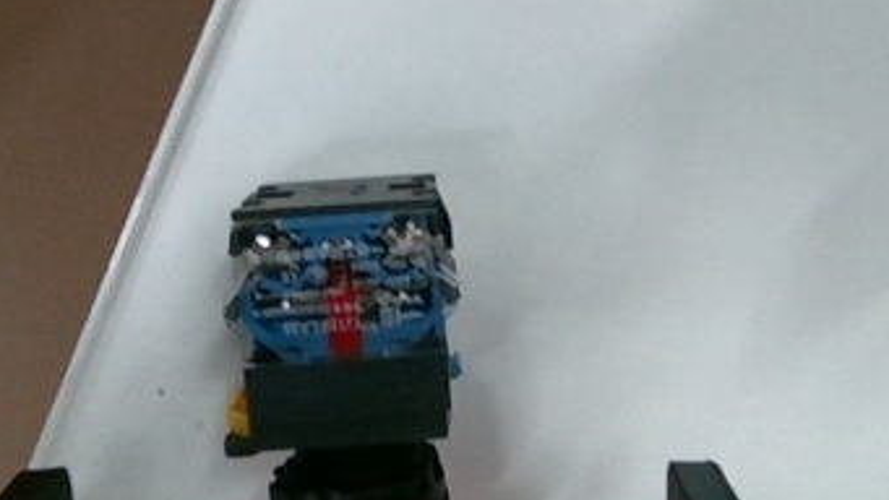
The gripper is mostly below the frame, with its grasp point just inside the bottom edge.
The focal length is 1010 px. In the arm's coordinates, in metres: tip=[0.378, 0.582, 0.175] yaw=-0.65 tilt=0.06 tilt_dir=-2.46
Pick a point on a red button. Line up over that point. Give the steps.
Red button: pixel (348, 386)
Spot straight below the gripper: (372, 482)
Offset right in the picture ≈ -0.004 m
Offset up in the picture ≈ 0.016 m
Picture right, in the arm's axes = (cos(yaw), sin(yaw)) = (cos(-0.65), sin(-0.65)) = (0.796, -0.605)
Picture up, in the arm's axes = (-sin(yaw), cos(yaw)) = (0.605, 0.796)
Move = offset right × picture right + offset up × picture up = -0.004 × (0.796, -0.605) + 0.016 × (0.605, 0.796) = (0.006, 0.015) m
New position = tip + move = (0.378, 0.582) + (0.006, 0.015) = (0.384, 0.597) m
Length of the move = √(0.006² + 0.015²) = 0.016 m
Lined up already (within 0.02 m)? 0.016 < 0.02, so yes
